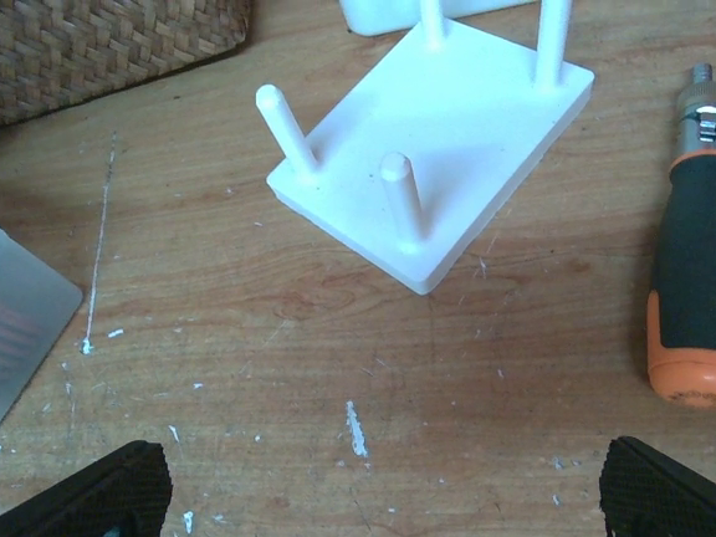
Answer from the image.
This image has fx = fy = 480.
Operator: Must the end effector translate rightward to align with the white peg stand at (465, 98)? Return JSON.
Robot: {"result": true}
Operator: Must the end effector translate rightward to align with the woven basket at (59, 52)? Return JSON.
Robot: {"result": false}
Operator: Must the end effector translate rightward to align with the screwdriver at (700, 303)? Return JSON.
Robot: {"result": true}
